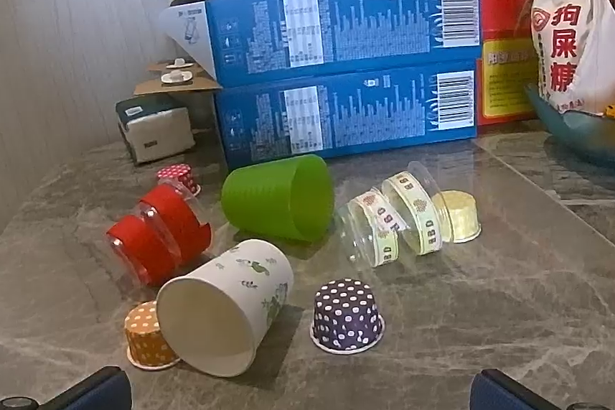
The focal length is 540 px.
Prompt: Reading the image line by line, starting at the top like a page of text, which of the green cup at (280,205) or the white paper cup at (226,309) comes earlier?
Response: the green cup

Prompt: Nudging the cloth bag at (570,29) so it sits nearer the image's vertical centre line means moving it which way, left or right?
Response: left

